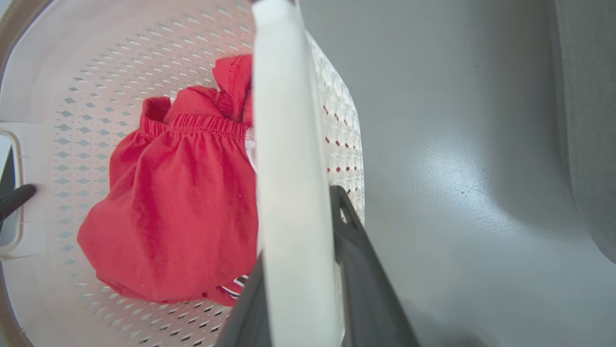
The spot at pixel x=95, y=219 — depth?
16.5 cm
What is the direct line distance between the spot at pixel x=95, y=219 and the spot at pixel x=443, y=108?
26.1 cm
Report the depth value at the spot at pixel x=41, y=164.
19.0 cm
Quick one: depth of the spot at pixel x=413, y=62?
18.1 cm
